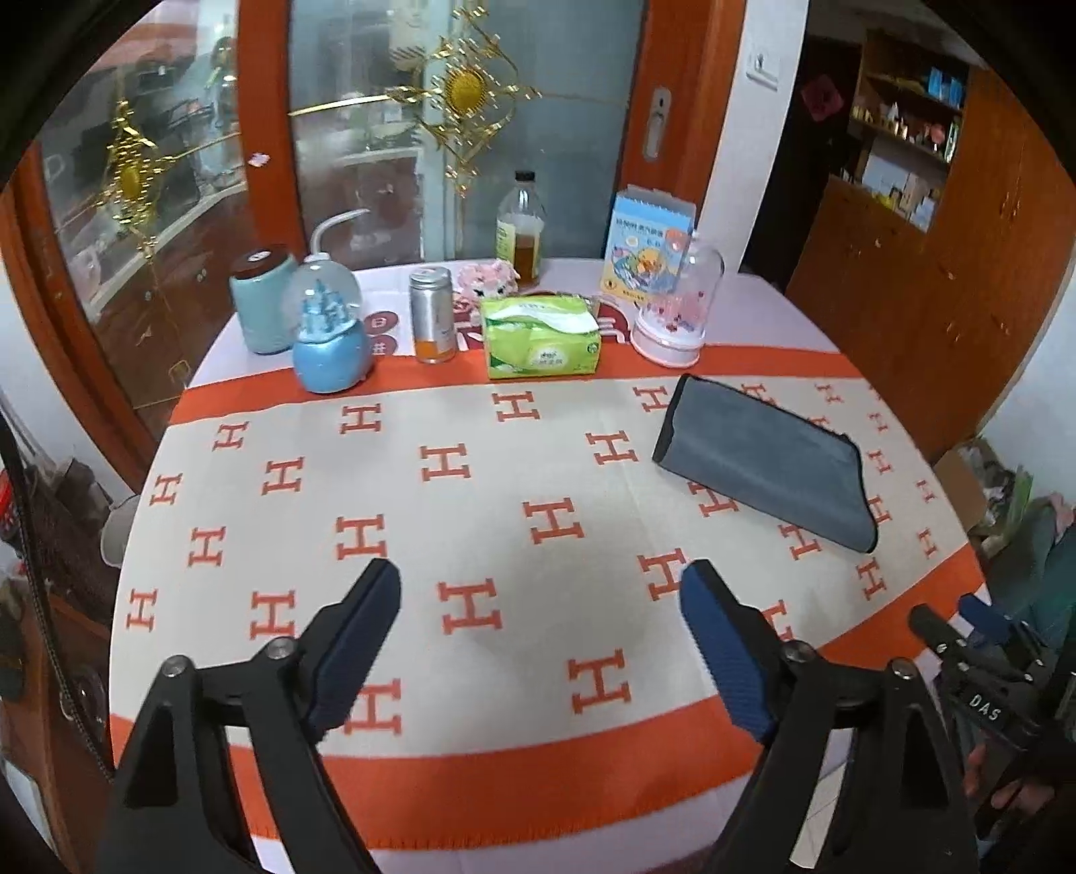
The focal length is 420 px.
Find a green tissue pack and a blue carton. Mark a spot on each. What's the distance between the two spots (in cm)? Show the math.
Green tissue pack: pixel (542, 337), depth ≈ 45.4 cm
Blue carton: pixel (649, 243), depth ≈ 56.5 cm
Difference across the image ≈ 26.0 cm
Depth difference = 56.5 - 45.4 = 11.1 cm
Straight-line distance = √(difference across the image² + depth difference²) = √(26.0² + 11.1²) = 28.3 cm
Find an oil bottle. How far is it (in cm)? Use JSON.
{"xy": [520, 229], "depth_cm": 55.6}
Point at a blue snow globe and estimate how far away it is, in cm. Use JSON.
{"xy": [330, 337], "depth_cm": 40.4}
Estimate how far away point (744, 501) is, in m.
0.397
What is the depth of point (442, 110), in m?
0.498
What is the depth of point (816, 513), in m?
0.376
